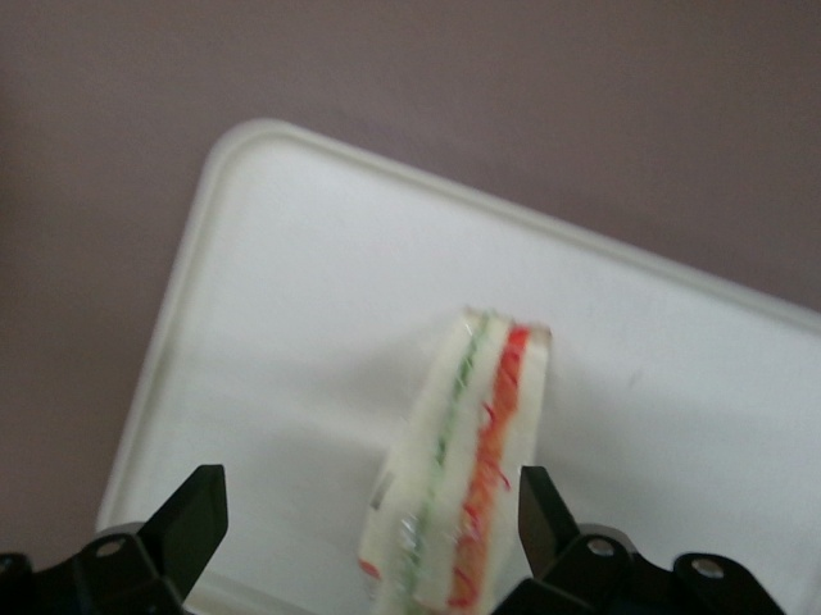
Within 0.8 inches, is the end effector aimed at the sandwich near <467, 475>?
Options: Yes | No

No

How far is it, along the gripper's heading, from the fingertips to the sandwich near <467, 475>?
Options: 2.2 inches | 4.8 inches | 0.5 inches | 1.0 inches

2.2 inches

